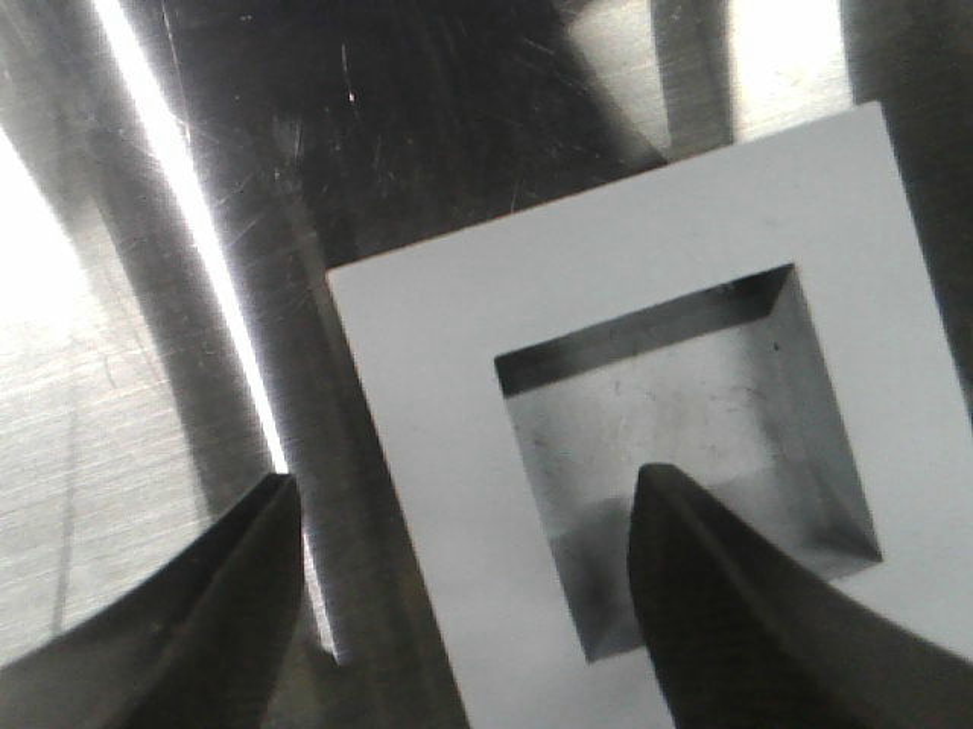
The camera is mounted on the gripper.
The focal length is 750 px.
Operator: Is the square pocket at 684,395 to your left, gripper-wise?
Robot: no
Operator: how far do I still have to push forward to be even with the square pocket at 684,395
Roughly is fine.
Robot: ~0.02 meters
